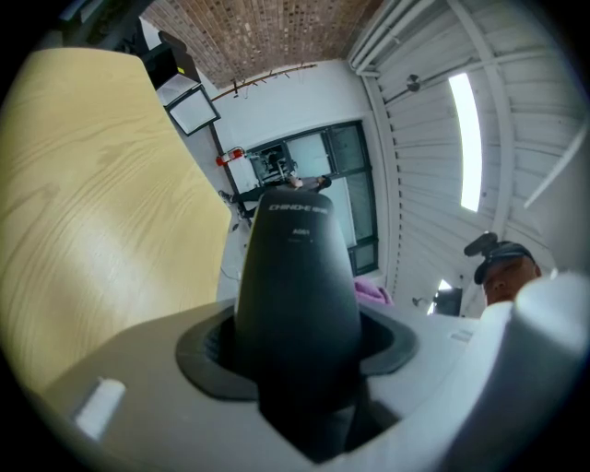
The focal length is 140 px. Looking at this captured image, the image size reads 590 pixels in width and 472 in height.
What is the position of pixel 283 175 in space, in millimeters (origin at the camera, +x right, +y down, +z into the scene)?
(-249, -1015, 2415)

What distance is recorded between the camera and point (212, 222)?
38.1cm

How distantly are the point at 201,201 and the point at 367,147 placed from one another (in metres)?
2.928

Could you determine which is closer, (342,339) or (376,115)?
(342,339)

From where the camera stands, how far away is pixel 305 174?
96.10 inches

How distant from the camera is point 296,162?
2.352 meters

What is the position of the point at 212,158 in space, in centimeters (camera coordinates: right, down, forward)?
(-123.7, -107.6, 171.9)

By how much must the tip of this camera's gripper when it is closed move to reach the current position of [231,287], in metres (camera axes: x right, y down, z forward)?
(-0.738, 0.568, 1.306)

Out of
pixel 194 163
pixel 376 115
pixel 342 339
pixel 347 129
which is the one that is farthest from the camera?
pixel 347 129

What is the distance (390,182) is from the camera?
7.142ft

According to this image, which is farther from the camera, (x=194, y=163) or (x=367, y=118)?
(x=367, y=118)

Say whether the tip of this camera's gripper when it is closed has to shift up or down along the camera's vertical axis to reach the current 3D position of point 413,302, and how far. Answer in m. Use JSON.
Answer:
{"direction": "down", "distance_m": 1.210}

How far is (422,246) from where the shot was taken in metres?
1.953

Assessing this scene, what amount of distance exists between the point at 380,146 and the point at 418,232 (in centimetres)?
165.3

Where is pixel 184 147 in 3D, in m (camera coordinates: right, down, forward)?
(-0.334, -0.252, 0.311)

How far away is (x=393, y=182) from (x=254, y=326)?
290.8 centimetres

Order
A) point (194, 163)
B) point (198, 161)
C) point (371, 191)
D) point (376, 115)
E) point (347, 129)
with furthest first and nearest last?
1. point (371, 191)
2. point (347, 129)
3. point (376, 115)
4. point (198, 161)
5. point (194, 163)

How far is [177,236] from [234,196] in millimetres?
2074

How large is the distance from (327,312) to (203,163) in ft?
6.861

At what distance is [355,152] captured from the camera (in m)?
2.337

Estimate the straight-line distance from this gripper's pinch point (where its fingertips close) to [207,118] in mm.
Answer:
1811

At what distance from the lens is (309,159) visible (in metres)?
2.340

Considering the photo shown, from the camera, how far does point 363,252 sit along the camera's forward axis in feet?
10.521

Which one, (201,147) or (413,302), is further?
(413,302)

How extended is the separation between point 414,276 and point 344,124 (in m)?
3.257

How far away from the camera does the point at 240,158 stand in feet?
6.525

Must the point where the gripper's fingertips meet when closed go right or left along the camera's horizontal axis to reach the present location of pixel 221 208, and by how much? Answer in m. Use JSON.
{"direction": "left", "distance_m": 0.274}
